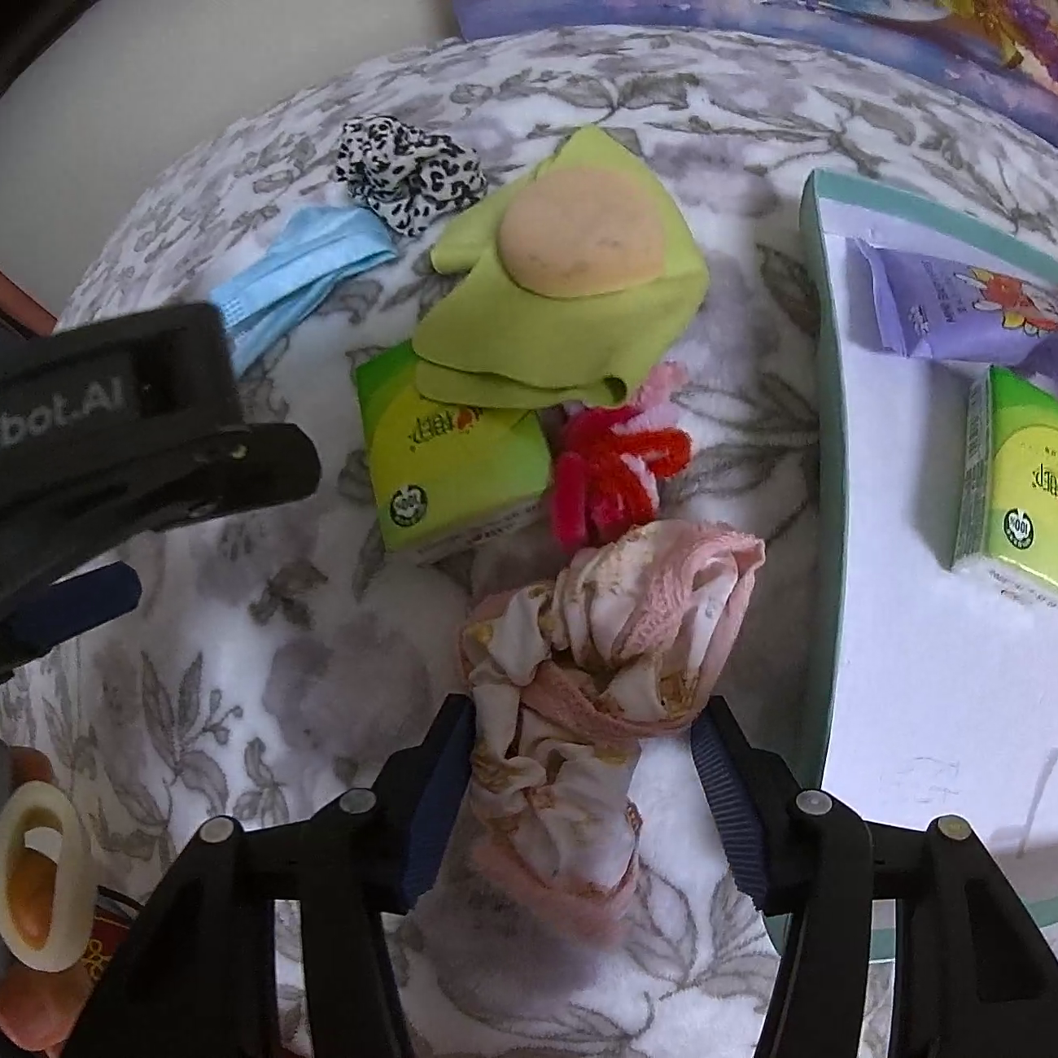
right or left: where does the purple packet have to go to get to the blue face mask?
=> Left
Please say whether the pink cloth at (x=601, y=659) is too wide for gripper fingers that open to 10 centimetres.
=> No
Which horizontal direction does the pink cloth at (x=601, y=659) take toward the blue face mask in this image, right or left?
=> Left
